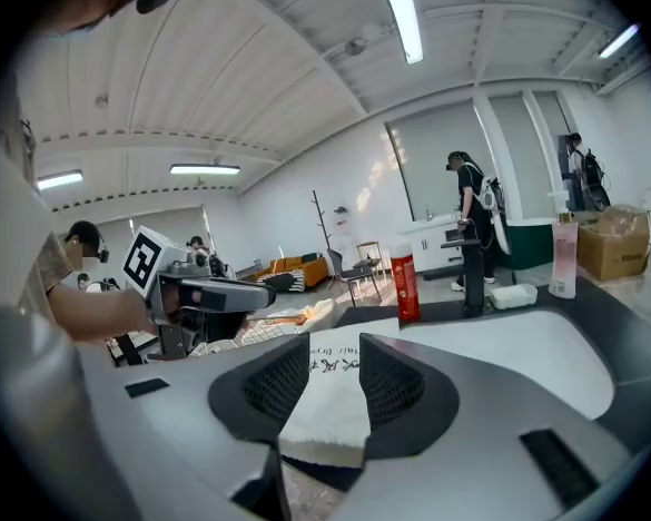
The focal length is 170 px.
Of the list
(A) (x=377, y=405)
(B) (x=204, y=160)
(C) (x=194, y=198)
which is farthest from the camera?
(C) (x=194, y=198)

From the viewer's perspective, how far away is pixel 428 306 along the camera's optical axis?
441 mm

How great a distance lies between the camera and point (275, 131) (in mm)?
2427

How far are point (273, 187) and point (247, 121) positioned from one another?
1.853 meters

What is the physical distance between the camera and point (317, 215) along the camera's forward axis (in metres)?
3.342

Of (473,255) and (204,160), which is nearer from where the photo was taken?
(473,255)

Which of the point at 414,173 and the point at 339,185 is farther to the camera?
the point at 339,185

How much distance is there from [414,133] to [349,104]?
1146mm

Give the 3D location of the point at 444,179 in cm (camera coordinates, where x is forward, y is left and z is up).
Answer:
(210.8, -184.9, 125.2)

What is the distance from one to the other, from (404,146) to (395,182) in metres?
0.629

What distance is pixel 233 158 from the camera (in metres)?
2.824

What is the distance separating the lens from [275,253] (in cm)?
422.3

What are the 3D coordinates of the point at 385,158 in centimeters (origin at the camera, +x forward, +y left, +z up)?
(243.3, -99.3, 170.0)

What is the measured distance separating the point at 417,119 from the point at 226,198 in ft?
15.842

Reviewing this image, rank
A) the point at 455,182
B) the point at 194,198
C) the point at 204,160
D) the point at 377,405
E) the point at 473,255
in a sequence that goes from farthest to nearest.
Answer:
the point at 194,198
the point at 204,160
the point at 455,182
the point at 473,255
the point at 377,405

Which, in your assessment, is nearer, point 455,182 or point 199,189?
point 455,182

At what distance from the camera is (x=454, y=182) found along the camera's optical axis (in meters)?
2.040

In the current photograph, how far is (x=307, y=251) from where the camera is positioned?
370.2 centimetres

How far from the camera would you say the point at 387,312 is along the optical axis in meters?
0.492

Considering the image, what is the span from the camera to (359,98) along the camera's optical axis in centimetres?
192.7

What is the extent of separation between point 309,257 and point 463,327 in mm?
3403

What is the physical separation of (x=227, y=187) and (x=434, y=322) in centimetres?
531.2

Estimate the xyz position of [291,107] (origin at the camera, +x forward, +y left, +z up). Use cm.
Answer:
(190.3, 52.9, 222.0)
